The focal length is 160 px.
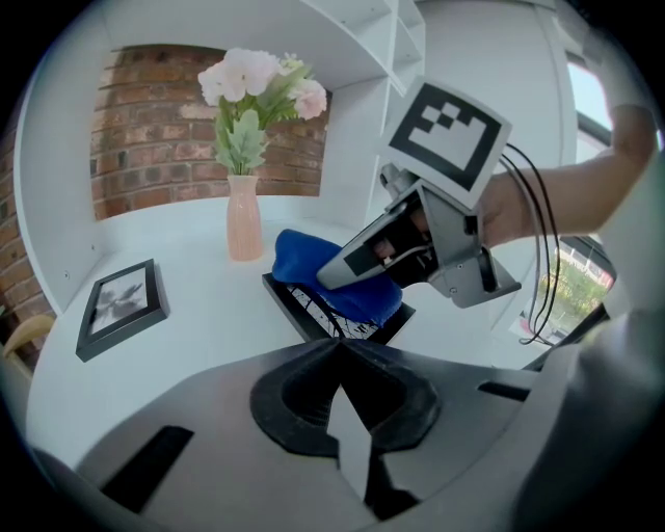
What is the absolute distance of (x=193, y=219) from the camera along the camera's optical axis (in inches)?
12.34

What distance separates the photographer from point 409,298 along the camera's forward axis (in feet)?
0.666

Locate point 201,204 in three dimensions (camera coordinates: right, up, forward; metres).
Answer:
(-0.346, 0.153, 0.315)

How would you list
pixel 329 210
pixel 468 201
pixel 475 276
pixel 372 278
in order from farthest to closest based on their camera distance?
1. pixel 329 210
2. pixel 372 278
3. pixel 475 276
4. pixel 468 201

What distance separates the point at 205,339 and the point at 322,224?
44.5 cm

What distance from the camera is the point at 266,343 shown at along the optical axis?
0.382 ft

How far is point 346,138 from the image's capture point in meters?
0.427

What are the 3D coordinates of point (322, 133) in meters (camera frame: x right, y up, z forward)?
(-0.054, 0.542, 0.541)

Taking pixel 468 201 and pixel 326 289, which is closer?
pixel 468 201

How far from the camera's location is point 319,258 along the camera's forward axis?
0.155 metres

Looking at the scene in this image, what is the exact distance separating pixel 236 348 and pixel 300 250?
4.18 inches

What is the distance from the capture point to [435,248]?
82 mm

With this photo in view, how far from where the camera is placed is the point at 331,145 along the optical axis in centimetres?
47.2

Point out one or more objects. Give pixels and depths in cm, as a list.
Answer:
- cloth (350, 290): 15.2 cm

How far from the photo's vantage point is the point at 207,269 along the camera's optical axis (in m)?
0.193

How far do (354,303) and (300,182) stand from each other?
593 mm

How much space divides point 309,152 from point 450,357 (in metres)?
0.722

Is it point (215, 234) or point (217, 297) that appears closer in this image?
point (217, 297)
